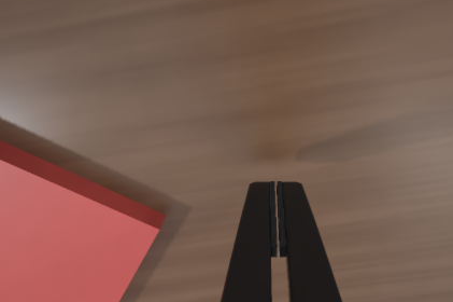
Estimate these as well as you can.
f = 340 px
I need to move sideways to line up with the tile, and the move is 3.0 in left.
For the tool tip to get to pixel (258, 51), move it 0.2 in left, 1.5 in up and 0.5 in forward.
Looking down the gripper's axis, the fingertips are behind pixel (357, 172) by 0.4 in.
In the gripper's frame, the tile's up/down displacement from the approach line is 1.2 in down.
